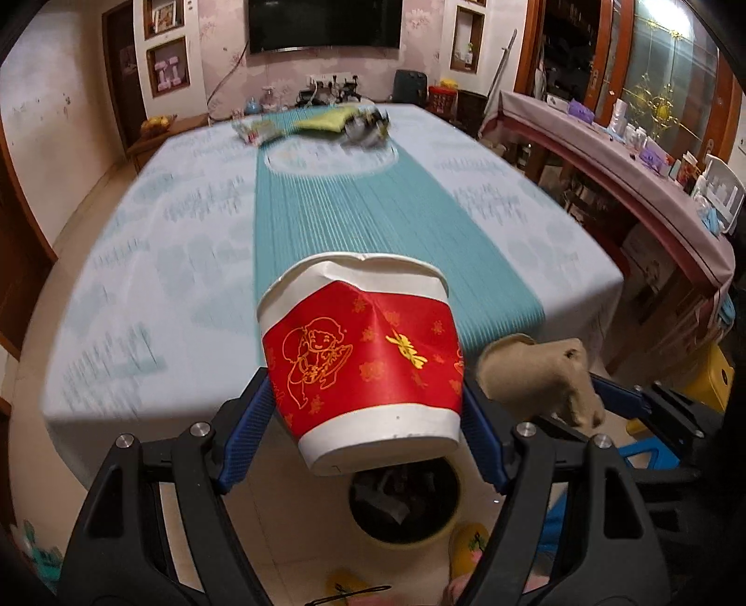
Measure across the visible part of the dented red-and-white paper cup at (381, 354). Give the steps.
Real size ≈ 7.0 cm
Endpoints: (269, 375), (459, 340)
Size in pixels = √((459 − 269)² + (375 − 340)²) = 193 px
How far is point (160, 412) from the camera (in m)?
0.165
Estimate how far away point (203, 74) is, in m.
1.462
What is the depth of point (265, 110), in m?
1.855
